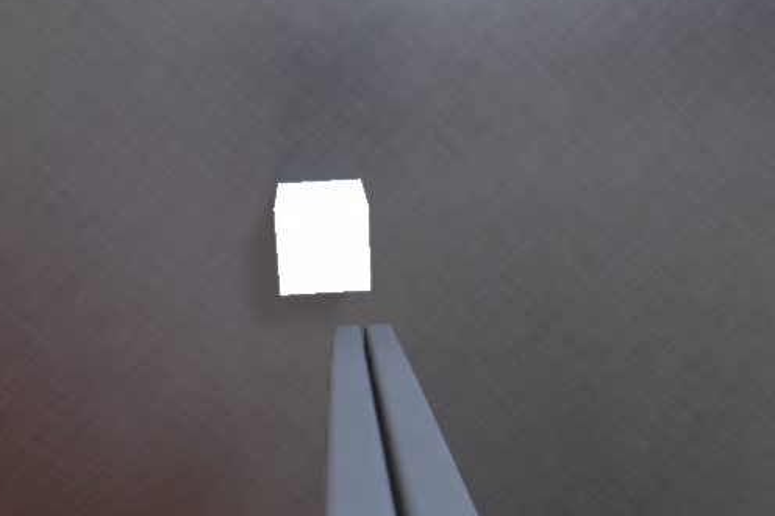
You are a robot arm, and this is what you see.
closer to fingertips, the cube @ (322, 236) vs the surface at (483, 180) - the cube @ (322, 236)
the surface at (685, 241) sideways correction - 0.13 meters to the right
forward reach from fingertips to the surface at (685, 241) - 0.10 meters
